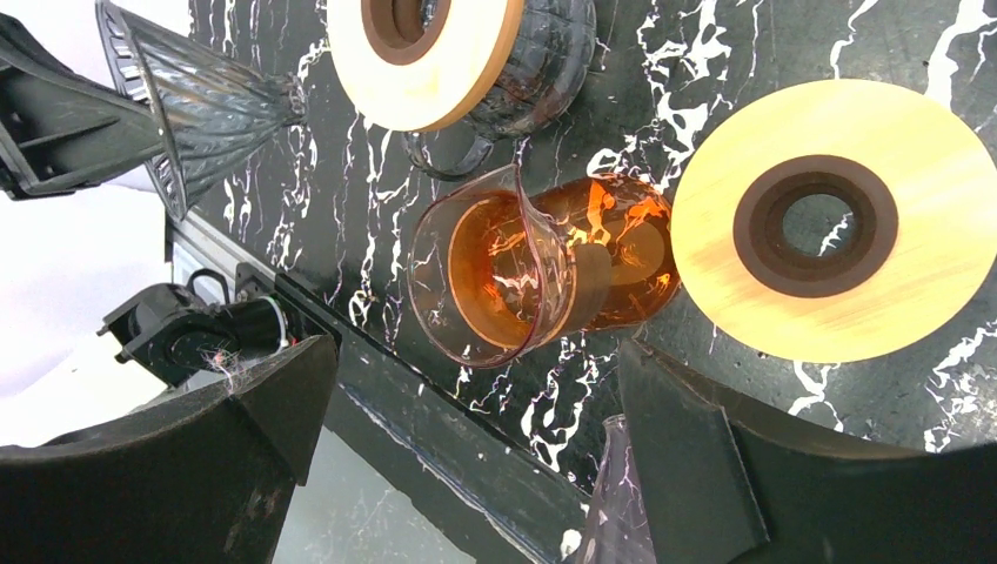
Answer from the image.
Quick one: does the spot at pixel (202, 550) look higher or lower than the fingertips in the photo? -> Lower.
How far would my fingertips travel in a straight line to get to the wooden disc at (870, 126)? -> 181 mm.
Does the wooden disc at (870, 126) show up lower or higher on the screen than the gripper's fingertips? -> Higher.
